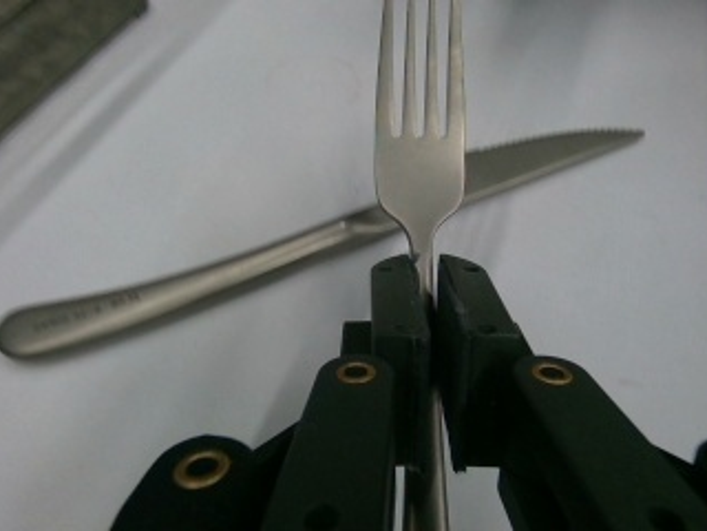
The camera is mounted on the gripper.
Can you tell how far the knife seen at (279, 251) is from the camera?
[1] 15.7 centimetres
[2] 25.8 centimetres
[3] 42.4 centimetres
[1] 15.7 centimetres
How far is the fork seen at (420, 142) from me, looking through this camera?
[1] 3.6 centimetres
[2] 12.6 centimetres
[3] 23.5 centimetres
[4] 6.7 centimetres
[2] 12.6 centimetres
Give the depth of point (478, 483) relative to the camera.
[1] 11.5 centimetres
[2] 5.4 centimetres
[1] 11.5 centimetres
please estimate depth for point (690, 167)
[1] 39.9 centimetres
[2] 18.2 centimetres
[2] 18.2 centimetres
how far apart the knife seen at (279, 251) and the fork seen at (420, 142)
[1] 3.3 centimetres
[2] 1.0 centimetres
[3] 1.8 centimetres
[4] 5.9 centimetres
[4] 5.9 centimetres
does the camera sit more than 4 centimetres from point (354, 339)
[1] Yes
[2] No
[1] Yes
